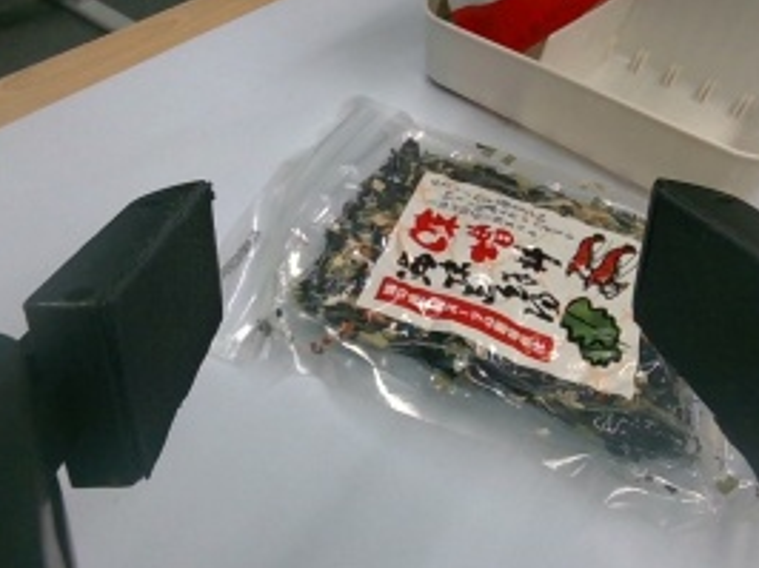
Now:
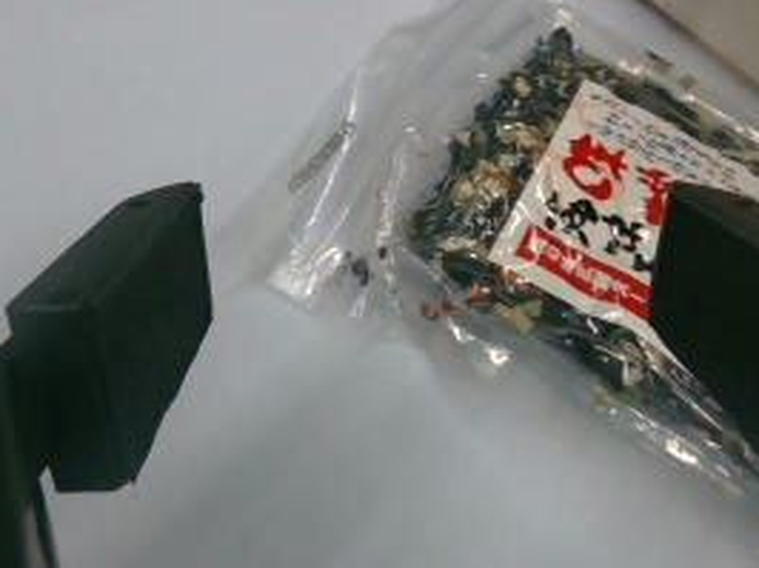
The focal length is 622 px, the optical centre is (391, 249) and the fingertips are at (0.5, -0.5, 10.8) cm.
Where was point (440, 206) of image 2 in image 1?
[319, 274]
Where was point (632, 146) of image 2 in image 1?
[463, 212]
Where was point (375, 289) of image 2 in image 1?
[276, 339]
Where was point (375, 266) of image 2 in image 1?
[275, 323]
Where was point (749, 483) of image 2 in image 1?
[553, 424]
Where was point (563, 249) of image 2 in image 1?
[409, 289]
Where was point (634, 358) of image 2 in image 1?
[463, 353]
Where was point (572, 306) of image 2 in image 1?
[416, 326]
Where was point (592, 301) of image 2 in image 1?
[432, 320]
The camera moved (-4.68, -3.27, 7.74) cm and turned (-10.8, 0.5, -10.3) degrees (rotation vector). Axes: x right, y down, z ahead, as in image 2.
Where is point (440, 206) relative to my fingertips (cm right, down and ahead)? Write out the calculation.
Match in image 1: (319, 274)
Lens distortion: small
With the camera's turn undone = (319, 274) rotated by (10.8, -0.5, 10.3) degrees = (320, 143)
Parallax in x = 320 - 440 = -120 px
Pixels from centre = 320 - 391 = -71 px
Depth = (focal length · move right - pixels from centre · move ahead) / parallax = (622 · (-4.68) - (-71) · 7.74) / (-120) = (-2910.96 - (-549.54)) / (-120) = -2361.42 / (-120) = 19.7 cm
Right of the camera = (x - centre x) · depth / focal length = (440 - 391) · 19.7 / 622 = 1.6 cm
Down from the camera = (y - centre y) · depth / focal length = (206 - 249) · 19.7 / 622 = -1.4 cm
Offset = (right, down, depth) - fingertips = (1.6, -1.4, 19.7) - (0.5, -0.5, 10.8) = (1.1, -0.9, 8.9) cm
If I closed now, would that point be between the fingertips? no
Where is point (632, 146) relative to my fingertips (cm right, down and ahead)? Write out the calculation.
Match in image 1: (463, 212)
Lens distortion: small
With the camera's turn undone = (463, 212) rotated by (10.8, -0.5, 10.3) degrees = (476, 106)
Parallax in x = 476 - 632 = -156 px
Pixels from centre = 476 - 391 = 85 px
Depth = (focal length · move right - pixels from centre · move ahead) / parallax = (622 · (-4.68) - 85 · 7.74) / (-156) = (-2910.96 - 657.9) / (-156) = -3568.86 / (-156) = 22.9 cm
Right of the camera = (x - centre x) · depth / focal length = (632 - 391) · 22.9 / 622 = 8.9 cm
Down from the camera = (y - centre y) · depth / focal length = (146 - 249) · 22.9 / 622 = -3.8 cm
Offset = (right, down, depth) - fingertips = (8.9, -3.8, 22.9) - (0.5, -0.5, 10.8) = (8.4, -3.3, 12.1) cm
If I closed now, would that point be between the fingertips? no
